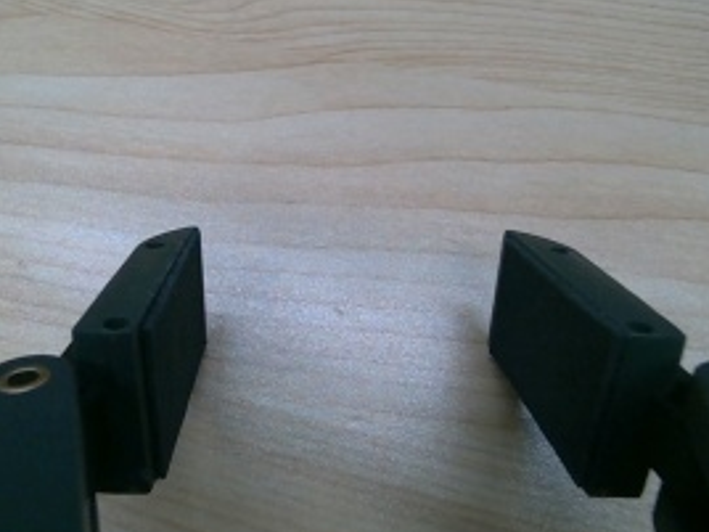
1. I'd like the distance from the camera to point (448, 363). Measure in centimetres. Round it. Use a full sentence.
Relative to the camera, point (448, 363) sits at a depth of 11 centimetres.
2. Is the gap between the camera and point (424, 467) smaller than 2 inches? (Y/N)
N.
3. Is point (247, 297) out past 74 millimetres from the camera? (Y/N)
Y.
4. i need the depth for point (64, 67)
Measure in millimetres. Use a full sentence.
Relative to the camera, point (64, 67) sits at a depth of 135 millimetres.
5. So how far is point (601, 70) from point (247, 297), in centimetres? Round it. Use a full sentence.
The distance separating point (601, 70) and point (247, 297) is roughly 11 centimetres.
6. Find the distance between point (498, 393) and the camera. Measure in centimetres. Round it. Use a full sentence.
From the viewpoint of this photo, point (498, 393) is 11 centimetres away.
